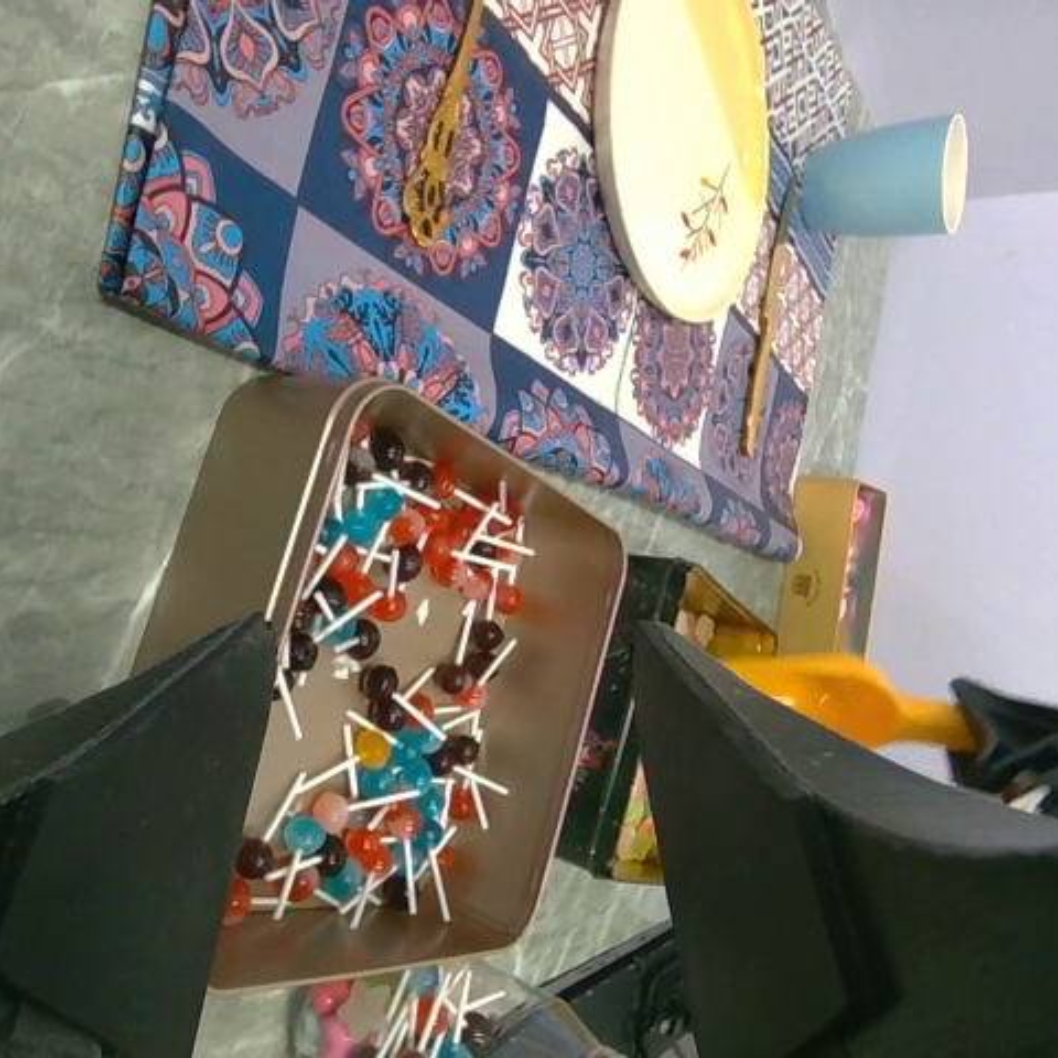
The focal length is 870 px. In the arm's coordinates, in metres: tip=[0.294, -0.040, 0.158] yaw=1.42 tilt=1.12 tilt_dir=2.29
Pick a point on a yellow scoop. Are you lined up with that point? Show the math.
Yellow scoop: at (838, 693)
Going straight down, the gripper lands at: (44, 554)
Error right in the picture ≈ 0.407 m
Error up in the picture ≈ -0.118 m
Picture right, in the arm's axes = (cos(yaw), sin(yaw)) = (cos(1.42), sin(1.42)) = (0.150, 0.989)
Picture up, in the arm's axes = (-sin(yaw), cos(yaw)) = (-0.989, 0.150)
Move = error right · picture right + error up · picture up = 0.407 · (0.150, 0.989) + (-0.118) · (-0.989, 0.150) = (0.178, 0.385) m
New position = tip + move = (0.294, -0.040) + (0.178, 0.385) = (0.472, 0.345) m
Length of the move = √(0.178² + 0.385²) = 0.424 m
Lined up (within 0.02 m)? 0.424 ≥ 0.02, so no
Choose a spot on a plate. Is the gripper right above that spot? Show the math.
Plate: at (682, 109)
Going straight down, the gripper lands at: (44, 554)
Error right in the picture ≈ 0.355 m
Error up in the picture ≈ 0.216 m
Picture right, in the arm's axes = (cos(yaw), sin(yaw)) = (cos(1.42), sin(1.42)) = (0.150, 0.989)
Picture up, in the arm's axes = (-sin(yaw), cos(yaw)) = (-0.989, 0.150)
Move = error right · picture right + error up · picture up = 0.355 · (0.150, 0.989) + 0.216 · (-0.989, 0.150) = (-0.160, 0.383) m
New position = tip + move = (0.294, -0.040) + (-0.160, 0.383) = (0.134, 0.343) m
Length of the move = √((-0.160)² + 0.383²) = 0.415 m
Lined up (within 0.02 m)? 0.415 ≥ 0.02, so no
